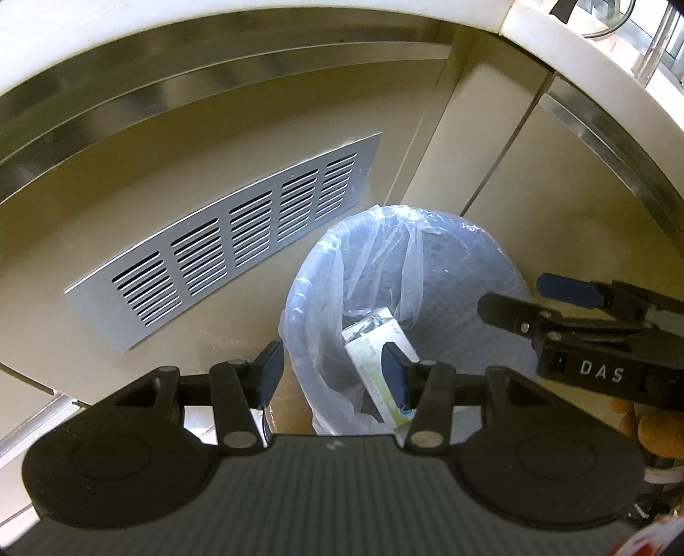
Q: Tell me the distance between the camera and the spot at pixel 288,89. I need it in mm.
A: 143 millimetres
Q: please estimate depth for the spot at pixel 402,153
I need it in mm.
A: 289 millimetres
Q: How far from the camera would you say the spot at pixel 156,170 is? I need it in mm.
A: 125 millimetres
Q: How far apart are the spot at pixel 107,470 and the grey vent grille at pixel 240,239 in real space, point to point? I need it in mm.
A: 181 millimetres
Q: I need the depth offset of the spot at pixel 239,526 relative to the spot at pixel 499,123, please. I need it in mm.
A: -206 millimetres
